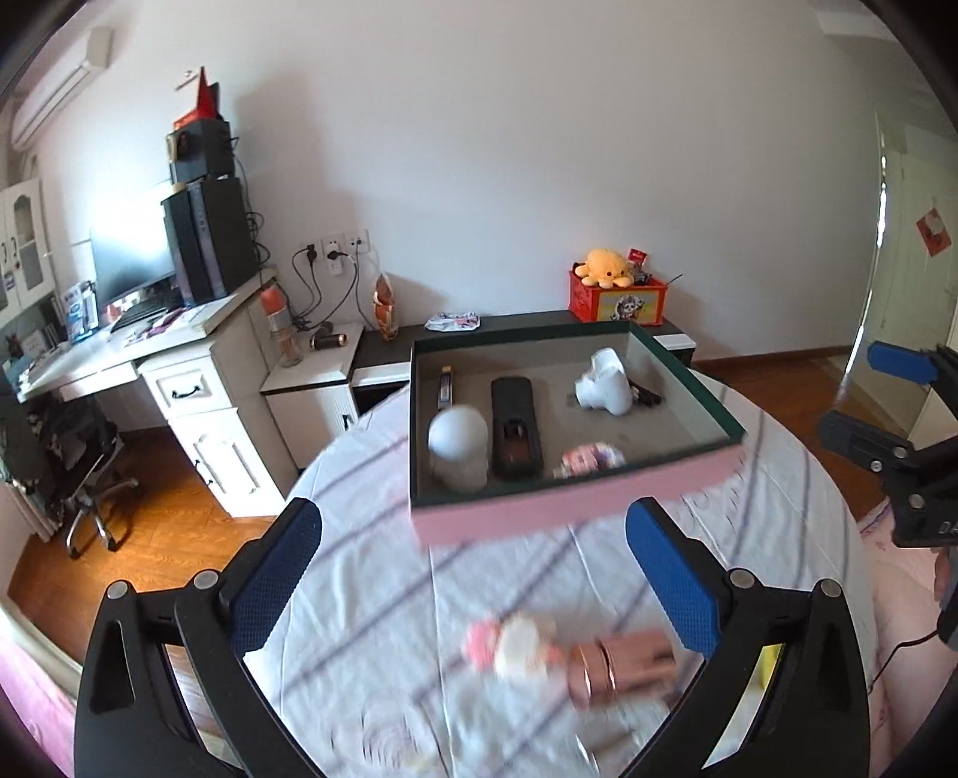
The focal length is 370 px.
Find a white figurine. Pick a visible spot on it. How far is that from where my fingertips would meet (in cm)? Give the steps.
Where the fingertips would meet: at (470, 490), depth ≈ 13.1 cm
White figurine: at (605, 383), depth ≈ 34.5 cm
Ahead = object depth - fingertip depth = 34.5 - 13.1 = 21.4 cm
Right of the fingertips ≈ 13.2 cm
Down from the fingertips ≈ -4.5 cm
Total distance = sqrt(ahead^2 + right^2 + down^2) = sqrt(21.4^2 + 13.2^2 + (-4.5)^2) = 25.5 cm
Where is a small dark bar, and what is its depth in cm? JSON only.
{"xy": [445, 383], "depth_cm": 40.8}
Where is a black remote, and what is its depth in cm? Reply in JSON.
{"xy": [515, 428], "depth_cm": 34.2}
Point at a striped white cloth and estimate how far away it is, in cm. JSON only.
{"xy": [372, 575], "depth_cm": 23.9}
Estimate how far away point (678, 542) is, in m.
0.08
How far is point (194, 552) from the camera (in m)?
0.97
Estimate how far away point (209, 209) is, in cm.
76.0
